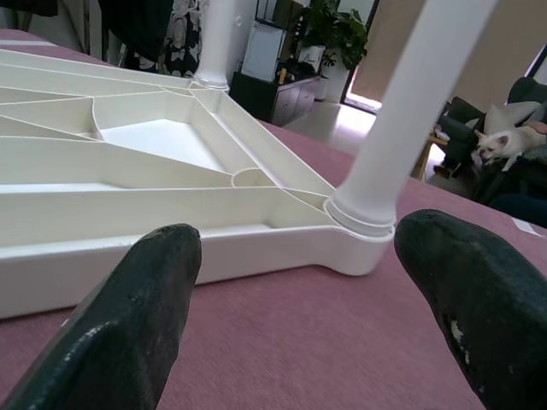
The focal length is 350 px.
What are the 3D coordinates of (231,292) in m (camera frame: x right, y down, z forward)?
(-0.028, 0.056, 0.209)

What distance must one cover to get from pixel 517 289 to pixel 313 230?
0.164 m

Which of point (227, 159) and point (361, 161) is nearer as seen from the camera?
point (361, 161)

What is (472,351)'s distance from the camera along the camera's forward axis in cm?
7.0

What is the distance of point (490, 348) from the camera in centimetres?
6.5

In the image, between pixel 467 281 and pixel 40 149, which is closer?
pixel 467 281

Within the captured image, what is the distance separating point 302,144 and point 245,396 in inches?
15.39

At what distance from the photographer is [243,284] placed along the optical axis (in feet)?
0.718

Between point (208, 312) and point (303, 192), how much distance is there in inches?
4.44

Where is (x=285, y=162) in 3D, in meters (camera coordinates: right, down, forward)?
(0.008, -0.035, 0.331)

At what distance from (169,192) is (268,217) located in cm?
8.3

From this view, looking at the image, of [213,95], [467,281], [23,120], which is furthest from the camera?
[213,95]

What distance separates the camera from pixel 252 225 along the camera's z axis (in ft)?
0.855

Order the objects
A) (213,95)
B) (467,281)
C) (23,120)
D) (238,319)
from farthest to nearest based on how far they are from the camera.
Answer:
(213,95), (23,120), (238,319), (467,281)

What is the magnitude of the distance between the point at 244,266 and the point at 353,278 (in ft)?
0.306

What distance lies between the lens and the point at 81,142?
23.5cm

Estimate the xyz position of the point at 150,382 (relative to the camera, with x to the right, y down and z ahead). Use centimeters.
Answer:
(-2.4, 3.5, 6.6)

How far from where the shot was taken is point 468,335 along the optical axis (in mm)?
71

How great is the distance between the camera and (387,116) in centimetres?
21.7

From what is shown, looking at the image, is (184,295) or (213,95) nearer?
(184,295)

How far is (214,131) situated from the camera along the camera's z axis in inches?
14.86

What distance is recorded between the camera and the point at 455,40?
0.192 meters
